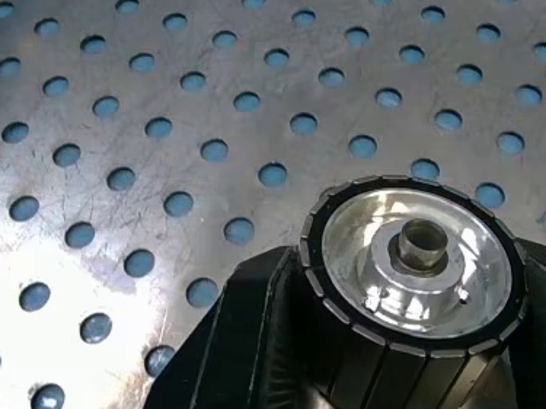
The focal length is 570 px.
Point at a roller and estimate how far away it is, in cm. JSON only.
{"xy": [411, 293], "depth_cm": 8.5}
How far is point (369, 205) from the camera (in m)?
0.098
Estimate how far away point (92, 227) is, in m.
0.123
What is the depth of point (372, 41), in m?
0.151
